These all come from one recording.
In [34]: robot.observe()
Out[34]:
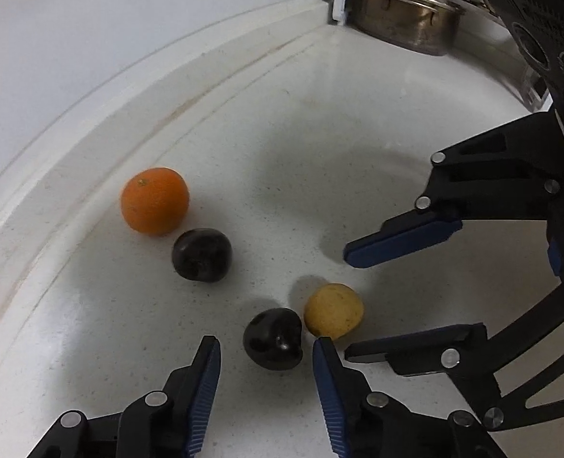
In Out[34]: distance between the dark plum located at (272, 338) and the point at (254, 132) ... 16.7 cm.
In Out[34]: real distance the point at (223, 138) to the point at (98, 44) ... 12.6 cm.
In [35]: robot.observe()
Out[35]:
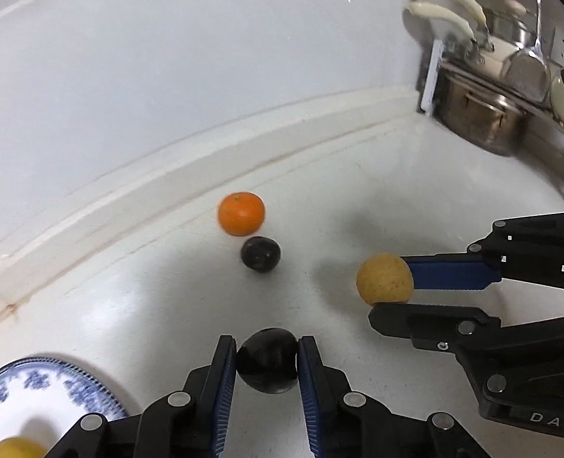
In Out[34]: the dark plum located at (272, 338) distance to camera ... 11.6 cm.
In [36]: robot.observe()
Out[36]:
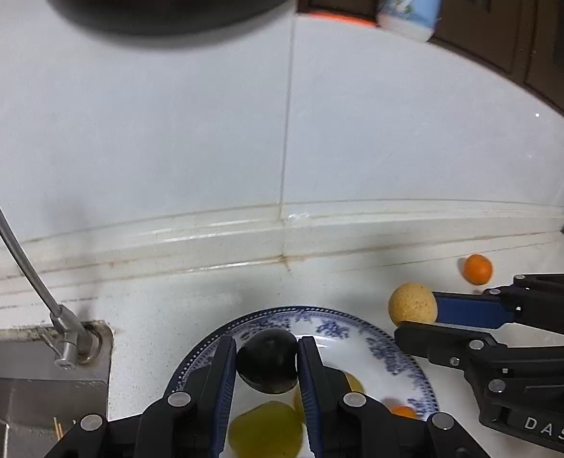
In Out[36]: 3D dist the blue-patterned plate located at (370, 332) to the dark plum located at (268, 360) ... 16.3 cm.
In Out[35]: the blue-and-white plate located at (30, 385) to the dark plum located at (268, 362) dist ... 19.7 cm.
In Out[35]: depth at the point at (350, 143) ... 40.2 cm.
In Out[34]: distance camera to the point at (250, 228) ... 17.4 cm.
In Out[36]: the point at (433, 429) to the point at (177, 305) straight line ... 25.4 cm.
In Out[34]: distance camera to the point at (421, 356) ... 9.3 cm.
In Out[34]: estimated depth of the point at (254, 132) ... 22.8 cm.
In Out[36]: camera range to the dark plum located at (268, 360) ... 10.9 cm.
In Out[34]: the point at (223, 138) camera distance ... 22.2 cm.
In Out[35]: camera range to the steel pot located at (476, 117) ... 42.0 cm.
